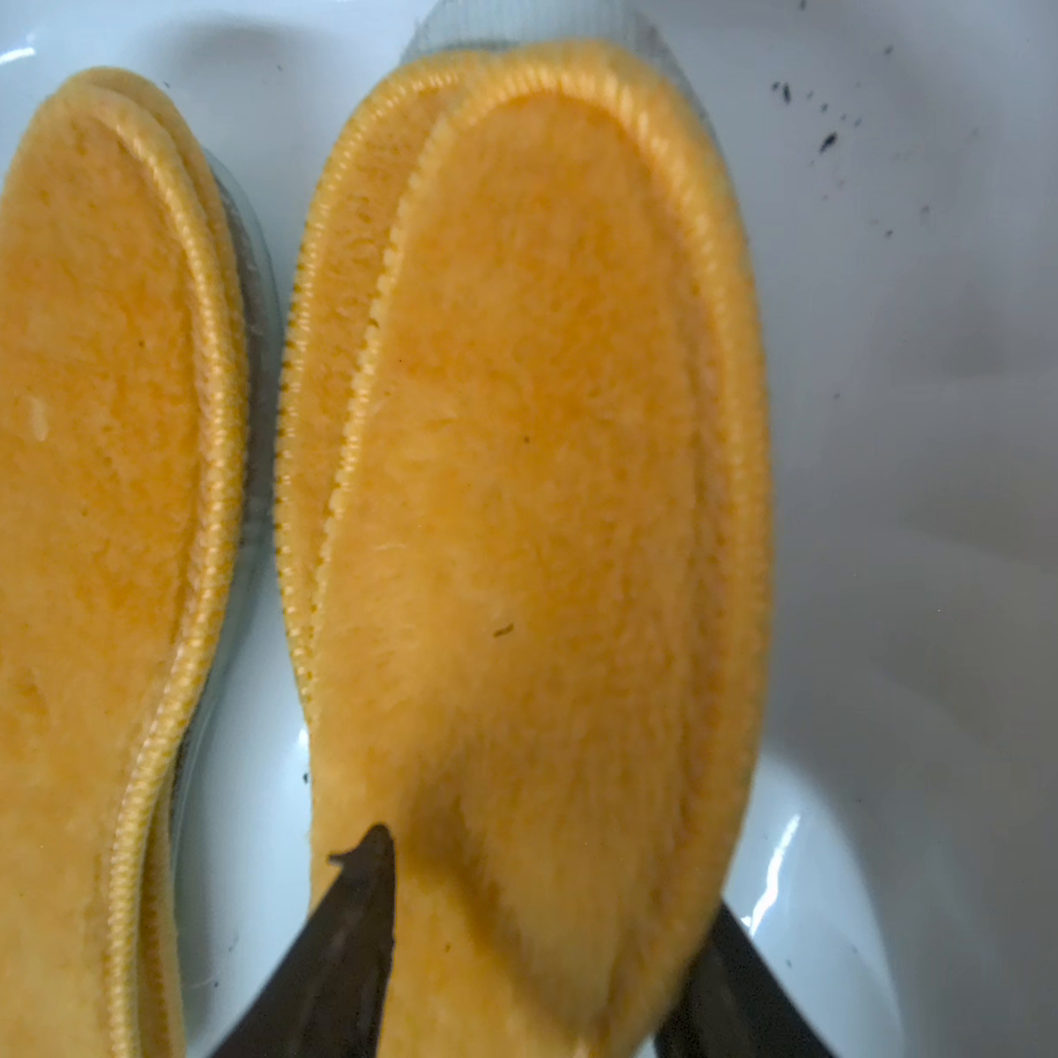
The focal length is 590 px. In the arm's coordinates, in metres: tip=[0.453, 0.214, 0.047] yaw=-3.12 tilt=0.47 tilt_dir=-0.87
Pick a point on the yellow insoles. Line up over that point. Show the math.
Yellow insoles: pixel (518, 458)
Where the gripper would land: (527, 859)
Error right in the image ≈ 0.001 m
Error up in the image ≈ 0.060 m
Image right, in the arm's axes = (cos(yaw), sin(yaw)) = (cos(-3.12), sin(-3.12)) = (-1.000, -0.022)
Image up, in the arm's axes = (-sin(yaw), cos(yaw)) = (0.022, -1.000)
Move = error right × image right + error up × image up = 0.001 × (-1.000, -0.022) + 0.060 × (0.022, -1.000) = (0.000, -0.060) m
New position = tip + move = (0.453, 0.214) + (0.000, -0.060) = (0.453, 0.154) m
Distance to move = √(0.000² + (-0.060)²) = 0.060 m
Already lined up (within 0.02 m)? 0.060 ≥ 0.02, so no
